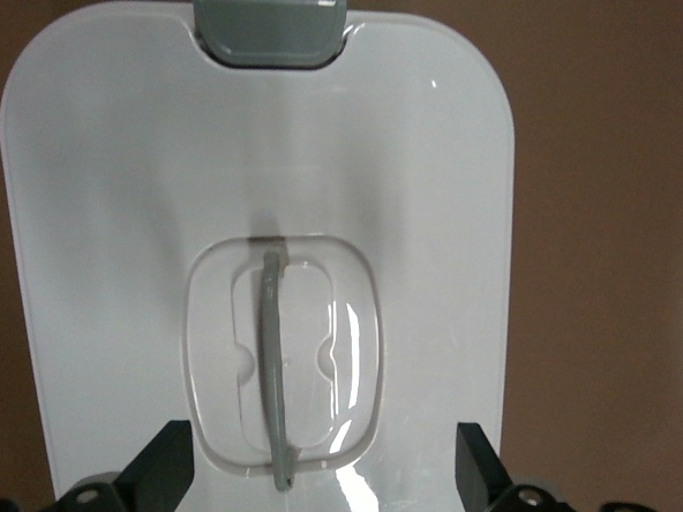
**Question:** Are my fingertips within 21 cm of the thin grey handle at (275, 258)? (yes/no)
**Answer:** yes

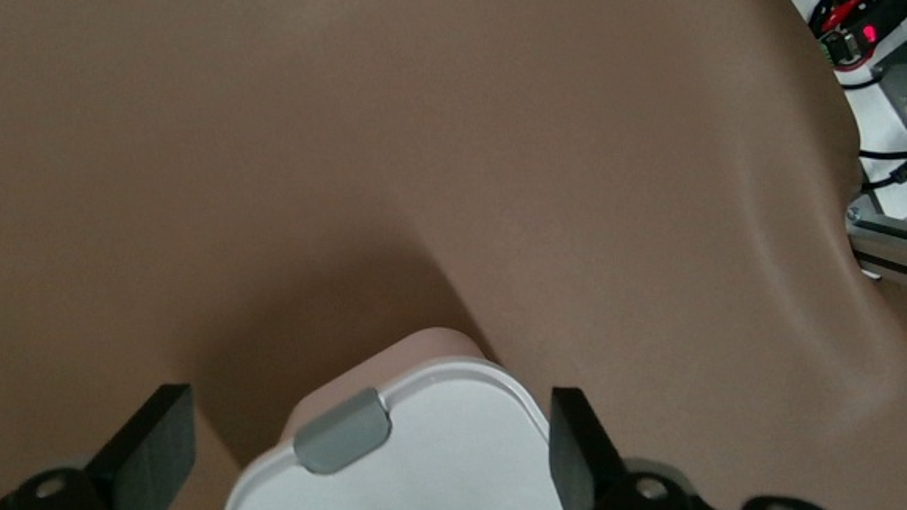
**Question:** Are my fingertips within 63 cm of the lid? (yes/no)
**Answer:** yes

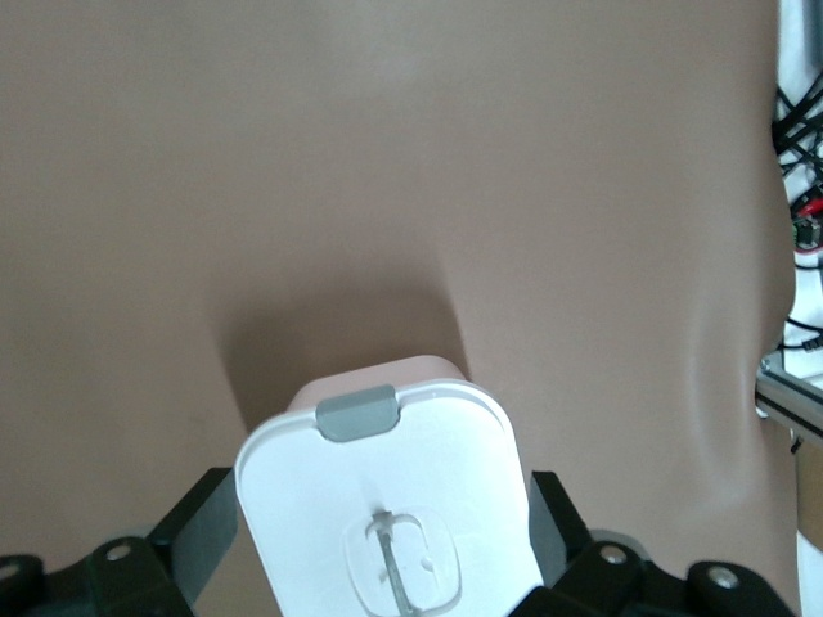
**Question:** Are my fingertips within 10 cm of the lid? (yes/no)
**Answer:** no

